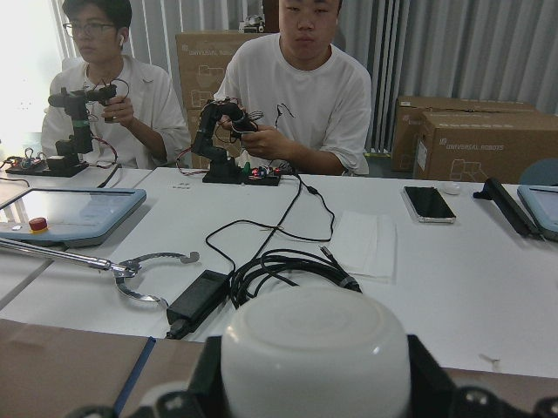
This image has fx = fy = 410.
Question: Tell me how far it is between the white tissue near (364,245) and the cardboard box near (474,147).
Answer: Approx. 77.9 inches.

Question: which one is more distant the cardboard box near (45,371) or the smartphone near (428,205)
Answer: The smartphone.

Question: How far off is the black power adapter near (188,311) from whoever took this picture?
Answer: Approx. 22.7 inches.

